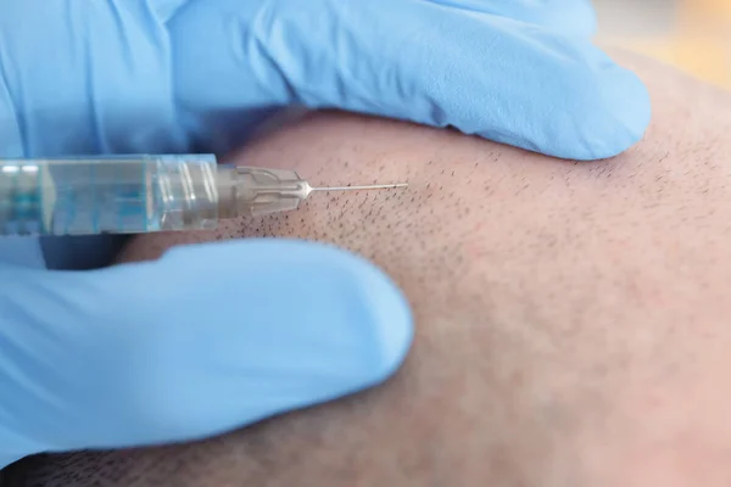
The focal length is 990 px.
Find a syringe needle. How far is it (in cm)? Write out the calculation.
Location: (362, 188)
Edge pixels: (312, 190), (407, 185)
Apparent size = sqrt((407 - 312)^2 + (190 - 185)^2) = 95 px
True size ≈ 1.2 cm
Distance from the camera = focal length * true size / apparent size = 990 * 1.2 / 95 = 12.5 cm
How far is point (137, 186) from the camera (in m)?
0.111
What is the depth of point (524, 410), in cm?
10.1
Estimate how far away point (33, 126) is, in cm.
12.8
